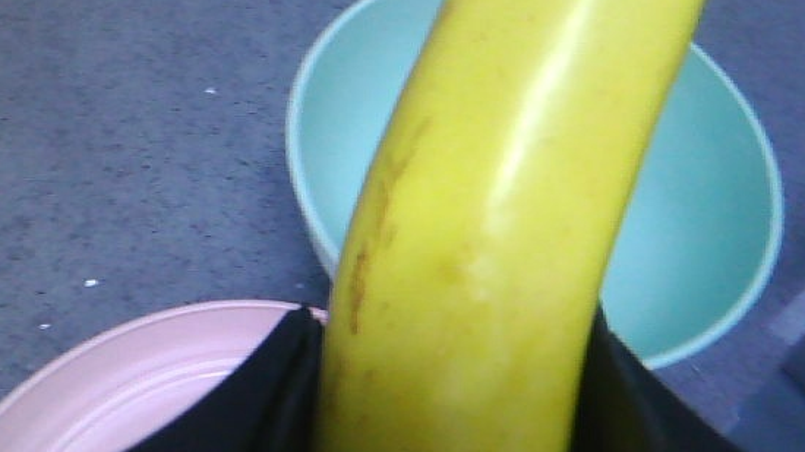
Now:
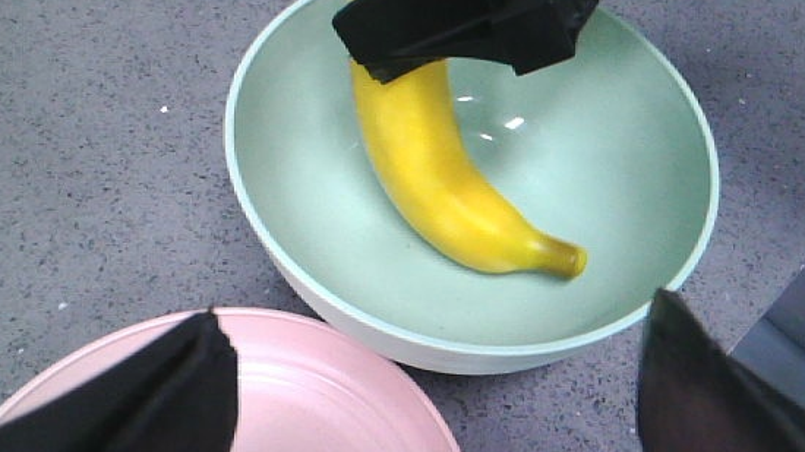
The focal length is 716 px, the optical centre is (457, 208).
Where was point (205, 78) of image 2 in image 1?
[255, 62]
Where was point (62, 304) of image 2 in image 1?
[91, 282]
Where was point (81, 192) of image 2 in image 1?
[120, 167]
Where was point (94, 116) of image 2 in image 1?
[139, 90]
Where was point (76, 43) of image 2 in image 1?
[128, 14]
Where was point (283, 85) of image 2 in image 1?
[340, 78]
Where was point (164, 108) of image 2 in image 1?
[211, 90]
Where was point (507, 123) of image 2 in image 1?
hidden
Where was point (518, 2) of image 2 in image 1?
moved
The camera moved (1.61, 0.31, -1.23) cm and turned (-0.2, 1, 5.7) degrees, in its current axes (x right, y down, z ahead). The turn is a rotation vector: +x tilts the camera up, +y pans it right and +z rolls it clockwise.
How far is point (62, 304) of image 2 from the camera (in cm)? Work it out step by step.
In image 1: (91, 282)
Lens distortion: small
Without the rotation = (91, 282) rotated by (0.2, -1, -5.7) degrees = (84, 317)
Parallax in x = 84 - 62 = 22 px
Pixels from centre = 84 - 457 = -373 px
Depth = (focal length * move right - pixels from centre * move ahead) / parallax = (716 * 1.61 - (-373) * (-1.23)) / 22 = (1152.76 - 458.79) / 22 = 693.97 / 22 = 31.5 cm
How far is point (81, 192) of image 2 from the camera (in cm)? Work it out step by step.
In image 1: (120, 167)
Lens distortion: small
Without the rotation = (120, 167) rotated by (0.2, -1, -5.7) degrees = (102, 199)
Parallax in x = 102 - 81 = 21 px
Pixels from centre = 102 - 457 = -355 px
Depth = (focal length * move right - pixels from centre * move ahead) / parallax = (716 * 1.61 - (-355) * (-1.23)) / 21 = (1152.76 - 436.65) / 21 = 716.11 / 21 = 34.1 cm
